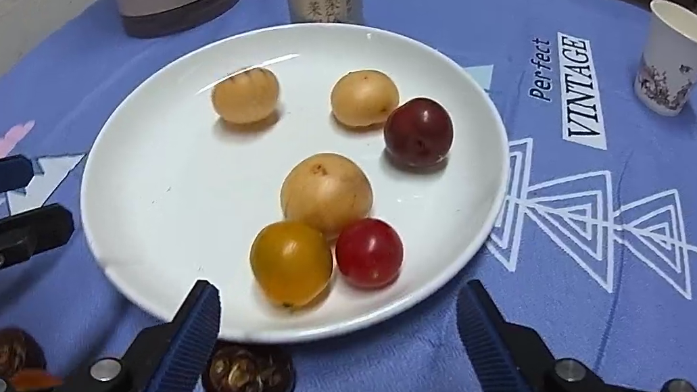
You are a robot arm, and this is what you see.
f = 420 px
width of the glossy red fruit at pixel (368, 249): 3 cm.
